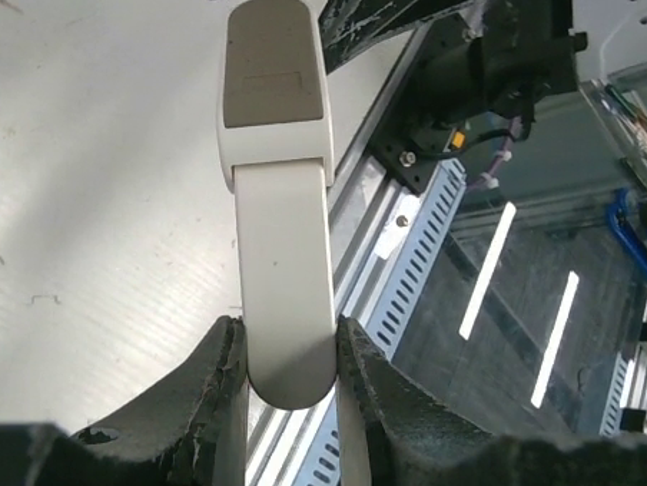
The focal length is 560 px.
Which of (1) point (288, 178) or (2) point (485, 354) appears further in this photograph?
(2) point (485, 354)

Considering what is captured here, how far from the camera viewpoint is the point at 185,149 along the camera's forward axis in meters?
0.369

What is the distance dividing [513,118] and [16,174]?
0.379 m

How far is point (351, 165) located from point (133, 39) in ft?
0.632

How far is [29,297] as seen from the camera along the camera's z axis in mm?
300

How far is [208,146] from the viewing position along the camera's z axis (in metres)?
0.380

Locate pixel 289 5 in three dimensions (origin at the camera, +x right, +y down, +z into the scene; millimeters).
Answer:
(-10, -67, 158)

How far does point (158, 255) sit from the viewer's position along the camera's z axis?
1.144 ft

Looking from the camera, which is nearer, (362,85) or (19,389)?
(19,389)

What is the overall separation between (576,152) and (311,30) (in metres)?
0.631

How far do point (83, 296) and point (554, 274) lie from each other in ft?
1.663

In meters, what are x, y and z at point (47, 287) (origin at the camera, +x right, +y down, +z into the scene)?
(-0.155, 0.025, 0.306)

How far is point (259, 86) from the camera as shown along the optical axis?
0.143 meters

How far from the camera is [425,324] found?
19.52 inches

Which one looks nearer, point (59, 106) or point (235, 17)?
point (235, 17)

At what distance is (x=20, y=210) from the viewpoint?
302 mm

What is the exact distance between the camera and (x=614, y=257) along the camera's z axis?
0.726m

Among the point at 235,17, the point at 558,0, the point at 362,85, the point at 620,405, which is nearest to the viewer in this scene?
the point at 235,17

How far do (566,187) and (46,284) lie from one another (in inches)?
22.85

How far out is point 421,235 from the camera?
0.505m

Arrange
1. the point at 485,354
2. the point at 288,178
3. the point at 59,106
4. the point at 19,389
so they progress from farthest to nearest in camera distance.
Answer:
the point at 485,354
the point at 59,106
the point at 19,389
the point at 288,178

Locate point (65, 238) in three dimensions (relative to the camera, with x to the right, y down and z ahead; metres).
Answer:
(-0.149, -0.003, 0.315)

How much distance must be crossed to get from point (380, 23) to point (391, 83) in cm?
32.8
